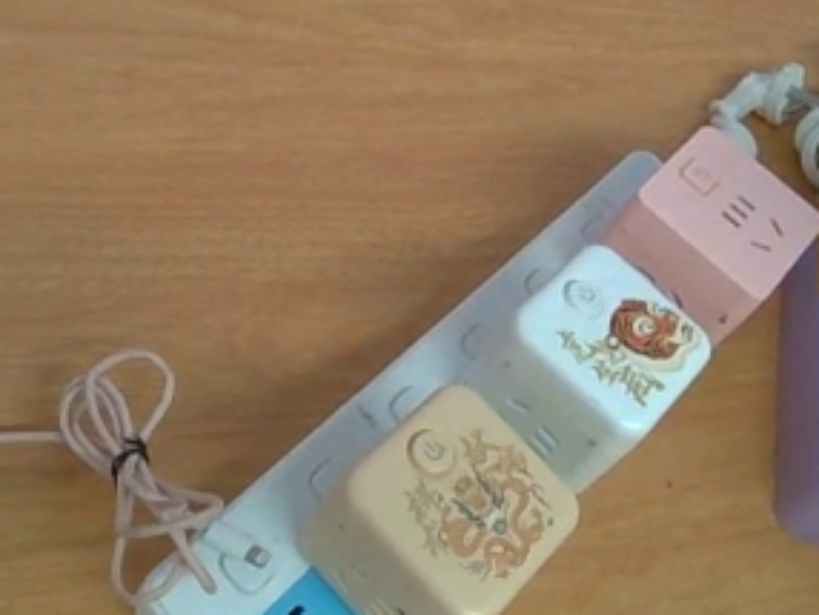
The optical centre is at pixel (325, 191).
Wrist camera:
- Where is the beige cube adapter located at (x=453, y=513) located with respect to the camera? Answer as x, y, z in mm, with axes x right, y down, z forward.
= (36, 91, 316)
